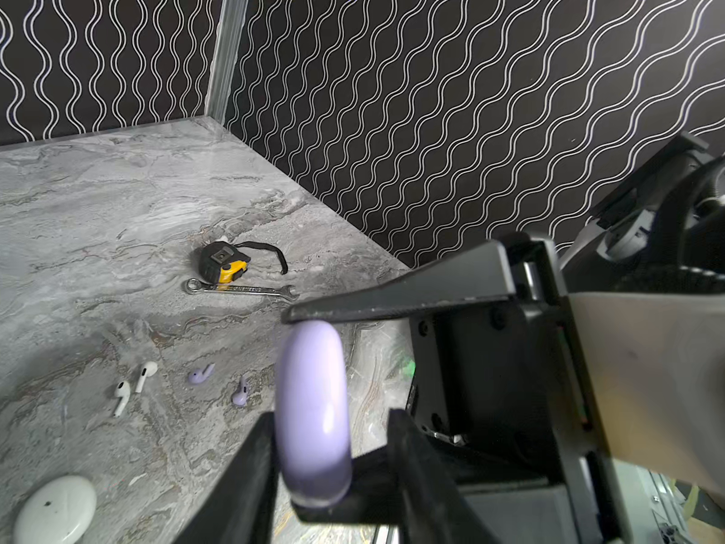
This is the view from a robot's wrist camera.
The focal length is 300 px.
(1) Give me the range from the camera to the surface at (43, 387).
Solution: 28.0 cm
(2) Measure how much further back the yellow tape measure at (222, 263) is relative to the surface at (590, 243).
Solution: 22.5 cm
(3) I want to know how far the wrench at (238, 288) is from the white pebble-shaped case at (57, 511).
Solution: 28.5 cm
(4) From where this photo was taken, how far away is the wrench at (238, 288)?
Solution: 46.5 cm
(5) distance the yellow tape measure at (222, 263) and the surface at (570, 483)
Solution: 44.2 cm
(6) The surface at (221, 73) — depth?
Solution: 72.4 cm
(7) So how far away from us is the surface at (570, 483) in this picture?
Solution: 10.2 cm
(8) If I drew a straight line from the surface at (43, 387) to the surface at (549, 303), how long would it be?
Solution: 42.8 cm
